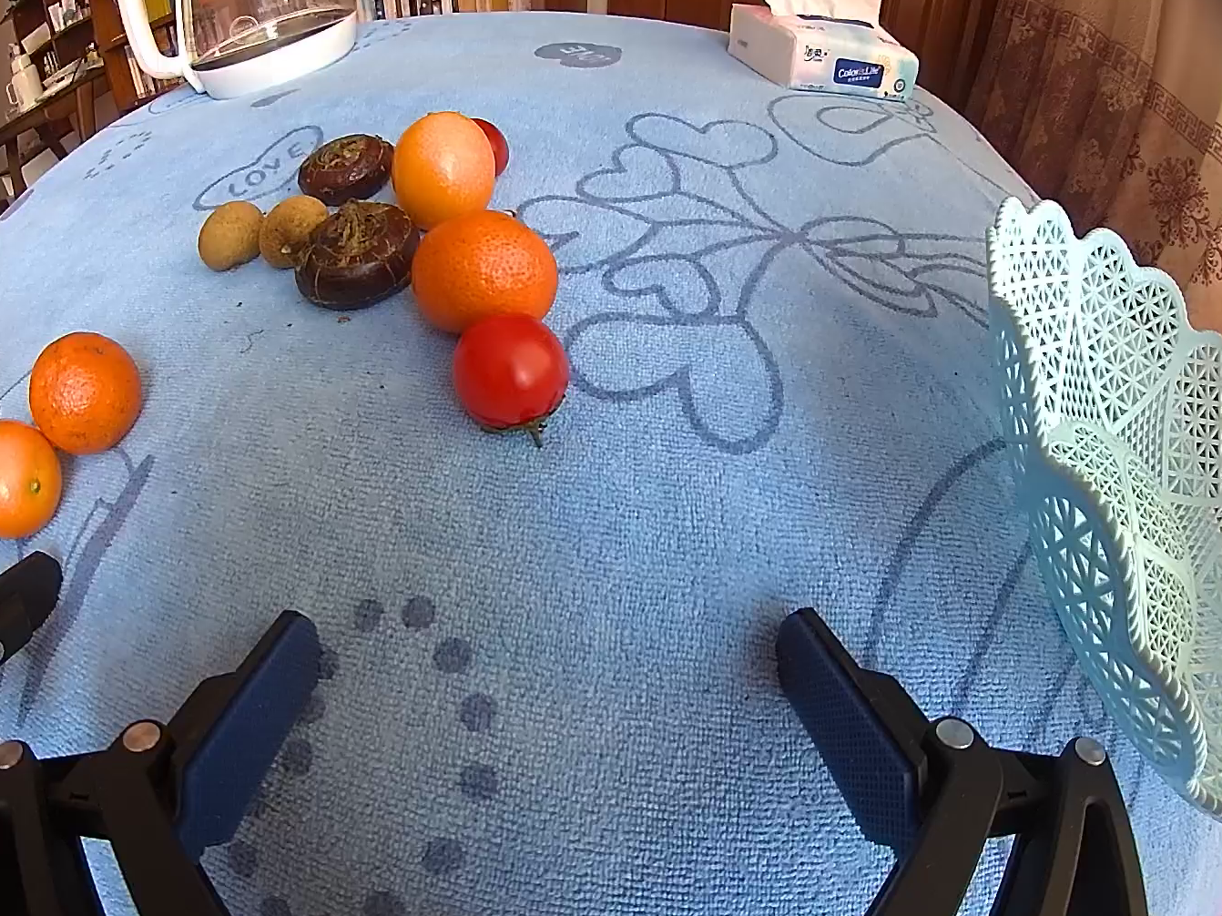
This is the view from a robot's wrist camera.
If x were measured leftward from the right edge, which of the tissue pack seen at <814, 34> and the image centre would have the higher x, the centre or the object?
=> The centre.
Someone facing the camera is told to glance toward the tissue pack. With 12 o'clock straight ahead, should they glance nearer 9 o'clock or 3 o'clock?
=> 9 o'clock.
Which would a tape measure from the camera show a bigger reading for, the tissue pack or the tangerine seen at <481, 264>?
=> The tissue pack.
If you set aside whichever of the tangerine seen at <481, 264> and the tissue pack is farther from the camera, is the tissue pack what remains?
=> No.
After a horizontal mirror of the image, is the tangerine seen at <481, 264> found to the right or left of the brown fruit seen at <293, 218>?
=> Left.
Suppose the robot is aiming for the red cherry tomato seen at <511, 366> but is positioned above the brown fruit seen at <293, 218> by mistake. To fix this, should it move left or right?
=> Right.
